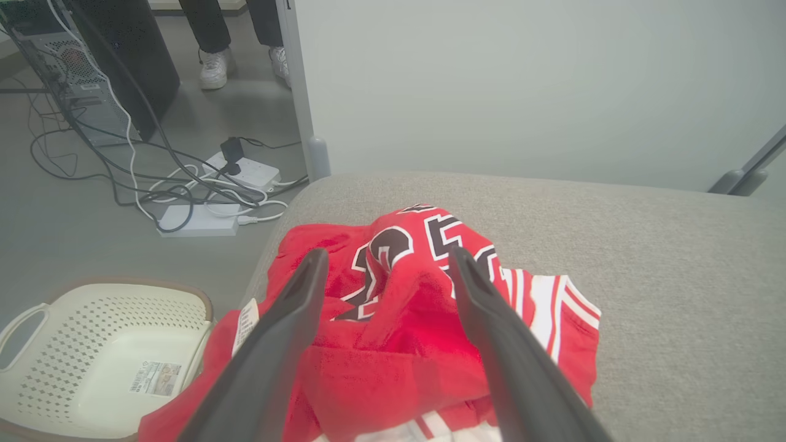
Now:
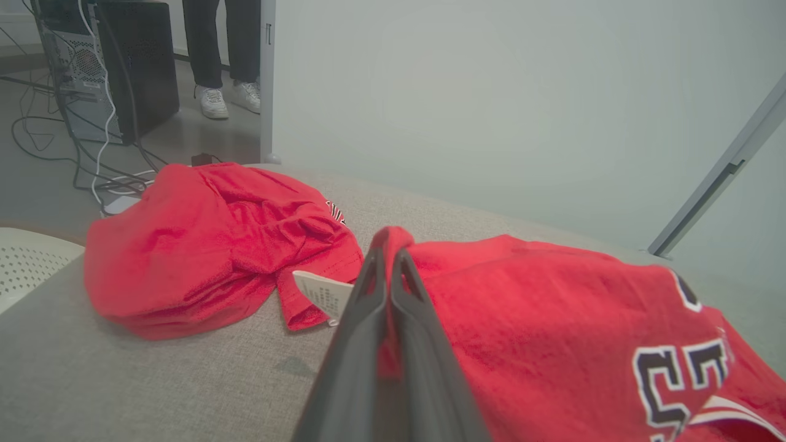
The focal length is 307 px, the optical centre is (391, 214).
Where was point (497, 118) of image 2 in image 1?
[580, 54]
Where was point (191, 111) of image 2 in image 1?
[193, 82]
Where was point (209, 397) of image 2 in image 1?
out of view
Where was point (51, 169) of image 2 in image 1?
[86, 188]
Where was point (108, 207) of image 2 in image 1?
[162, 222]
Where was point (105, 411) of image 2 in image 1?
out of view
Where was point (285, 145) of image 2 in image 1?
[329, 126]
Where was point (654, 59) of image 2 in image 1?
out of view
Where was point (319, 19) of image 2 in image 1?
out of view
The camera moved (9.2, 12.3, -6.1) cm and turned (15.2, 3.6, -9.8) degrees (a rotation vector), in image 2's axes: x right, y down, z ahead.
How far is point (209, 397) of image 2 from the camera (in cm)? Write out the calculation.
Same point in image 1: out of view, so can't triangulate
Depth by eye: about 15.4 cm
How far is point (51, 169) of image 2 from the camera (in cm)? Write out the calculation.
Same point in image 1: (86, 188)
Lens distortion: too large to triangulate
Depth by eye: about 85.1 cm
